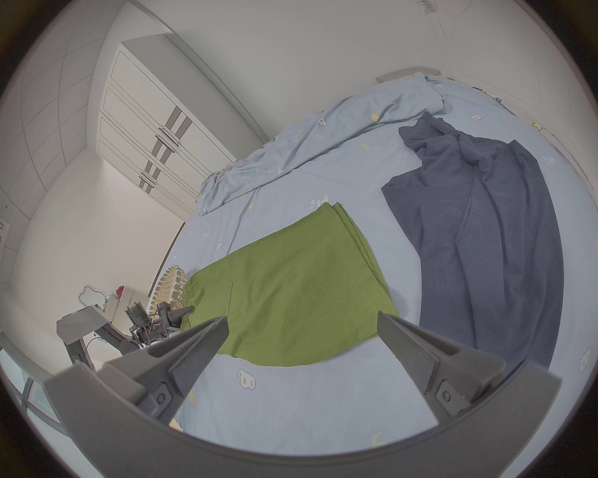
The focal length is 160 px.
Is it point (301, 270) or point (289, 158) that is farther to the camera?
point (289, 158)

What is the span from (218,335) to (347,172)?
1.399ft

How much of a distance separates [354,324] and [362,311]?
0.069 ft

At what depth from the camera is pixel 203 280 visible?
17.11 inches

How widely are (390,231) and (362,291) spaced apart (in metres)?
0.116

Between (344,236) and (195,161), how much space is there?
5.067 feet

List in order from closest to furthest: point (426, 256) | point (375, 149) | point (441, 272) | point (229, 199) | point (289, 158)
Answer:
point (441, 272)
point (426, 256)
point (375, 149)
point (289, 158)
point (229, 199)

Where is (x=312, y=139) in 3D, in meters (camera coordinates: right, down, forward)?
(0.050, -0.356, 0.522)

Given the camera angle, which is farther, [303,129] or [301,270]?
[303,129]

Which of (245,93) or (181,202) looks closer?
(245,93)

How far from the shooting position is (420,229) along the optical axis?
211mm

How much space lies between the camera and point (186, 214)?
1982 millimetres

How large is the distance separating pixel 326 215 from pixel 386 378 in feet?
0.971

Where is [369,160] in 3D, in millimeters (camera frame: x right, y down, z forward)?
(185, -205, 372)

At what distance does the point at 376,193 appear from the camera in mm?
306

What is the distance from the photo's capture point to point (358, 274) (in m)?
0.227

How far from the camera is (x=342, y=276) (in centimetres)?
24.0

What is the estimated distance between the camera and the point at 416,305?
173mm

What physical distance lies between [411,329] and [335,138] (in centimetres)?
57.4

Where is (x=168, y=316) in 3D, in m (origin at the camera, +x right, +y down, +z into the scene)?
(-0.359, 0.214, 0.343)

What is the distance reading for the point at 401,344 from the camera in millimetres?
63

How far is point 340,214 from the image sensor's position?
0.319 meters

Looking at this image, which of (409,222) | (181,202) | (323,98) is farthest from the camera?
(181,202)
